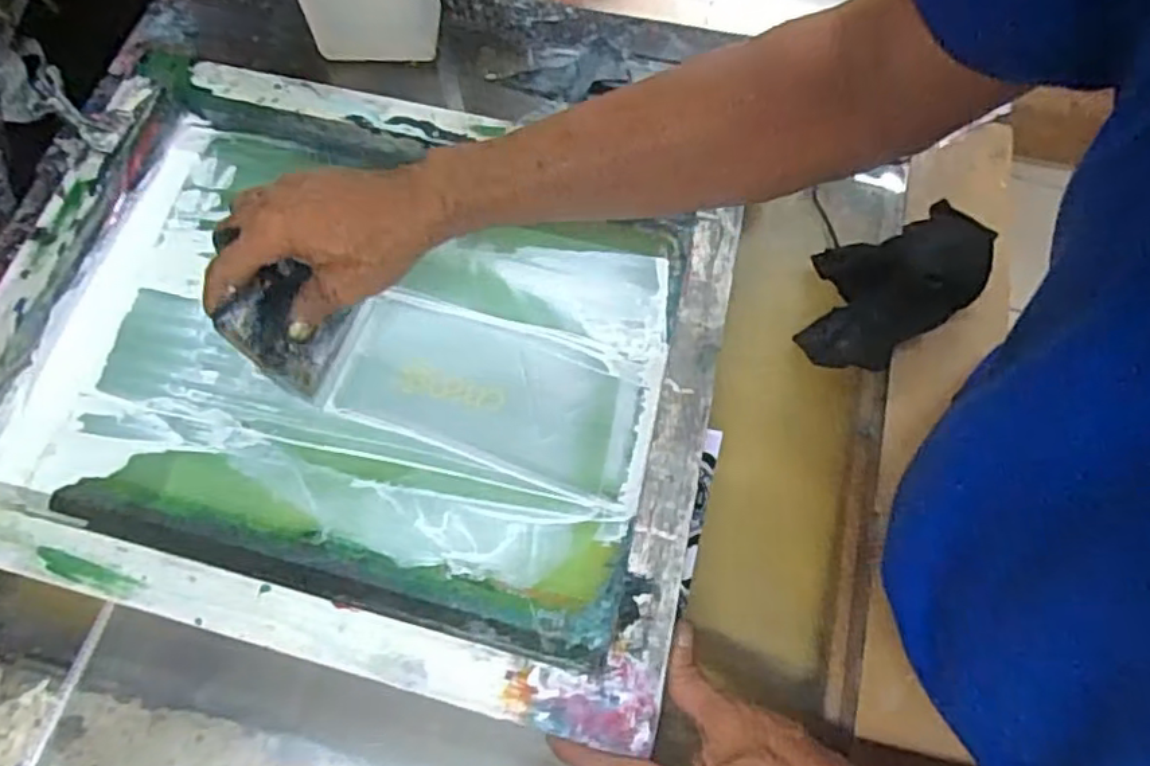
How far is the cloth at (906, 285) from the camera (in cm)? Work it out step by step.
Edge pixels: (800, 350), (975, 218)
Real size ≈ 14.8 cm
Size in the image = √((975 − 800)² + (350 − 218)²) = 219 px
Focal length ≈ 780 px
Distance from the camera = focal length × real size / size in the image = 780 × 14.8 / 219 = 52.7 cm
